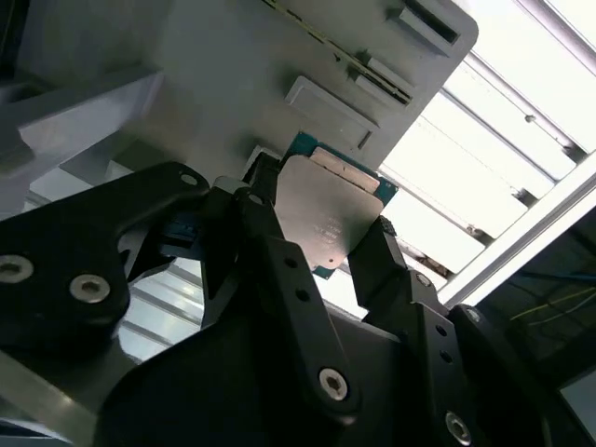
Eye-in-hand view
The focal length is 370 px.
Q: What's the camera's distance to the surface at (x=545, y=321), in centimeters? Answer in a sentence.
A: The surface at (x=545, y=321) lies at roughly 133.3 cm from the camera.
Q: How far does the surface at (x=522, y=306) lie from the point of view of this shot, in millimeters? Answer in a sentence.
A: From the viewpoint of this photo, the surface at (x=522, y=306) is 1291 mm away.
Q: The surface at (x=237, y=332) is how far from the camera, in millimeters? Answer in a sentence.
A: Looking through the camera, the surface at (x=237, y=332) is about 74 mm away.
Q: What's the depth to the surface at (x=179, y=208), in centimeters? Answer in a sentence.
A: Along the camera's viewing axis, the surface at (x=179, y=208) is 10.0 cm out.
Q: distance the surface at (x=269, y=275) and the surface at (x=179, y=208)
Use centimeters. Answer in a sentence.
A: The actual distance between the surface at (x=269, y=275) and the surface at (x=179, y=208) is close to 3.6 cm.
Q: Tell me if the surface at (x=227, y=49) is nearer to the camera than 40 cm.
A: Yes
